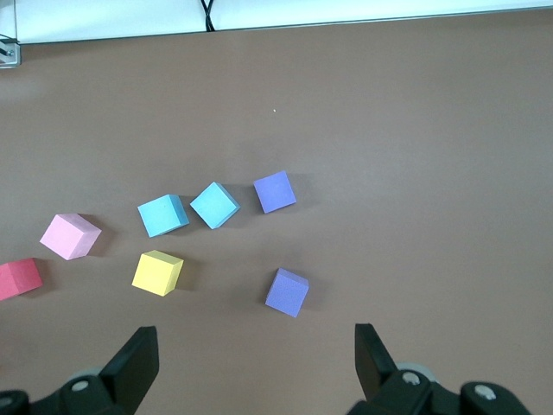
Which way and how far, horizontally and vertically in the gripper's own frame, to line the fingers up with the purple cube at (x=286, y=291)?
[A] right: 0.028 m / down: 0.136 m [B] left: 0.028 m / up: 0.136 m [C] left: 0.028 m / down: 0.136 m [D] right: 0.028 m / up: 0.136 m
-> [A] right: 0.028 m / down: 0.136 m
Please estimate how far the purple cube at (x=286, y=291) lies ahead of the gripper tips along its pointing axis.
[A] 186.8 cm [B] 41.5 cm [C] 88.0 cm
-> [B] 41.5 cm
